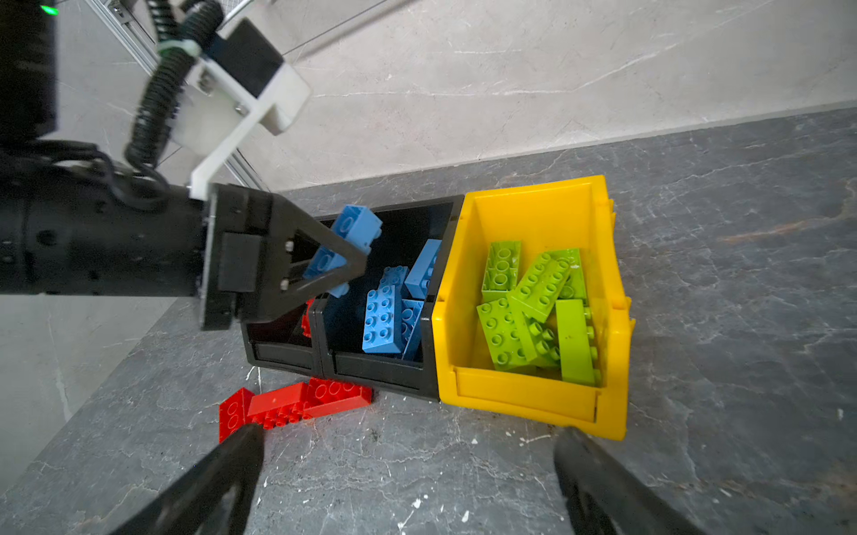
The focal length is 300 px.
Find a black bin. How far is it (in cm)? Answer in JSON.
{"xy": [328, 357], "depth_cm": 28.0}
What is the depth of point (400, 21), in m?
0.419
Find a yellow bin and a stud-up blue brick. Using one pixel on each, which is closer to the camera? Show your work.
Yellow bin: pixel (555, 216), depth ≈ 27.8 cm
Stud-up blue brick: pixel (418, 279), depth ≈ 31.5 cm
Depths: 27.8 < 31.5
Closer to the camera: yellow bin
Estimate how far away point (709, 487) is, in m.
0.174
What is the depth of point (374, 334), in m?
0.275
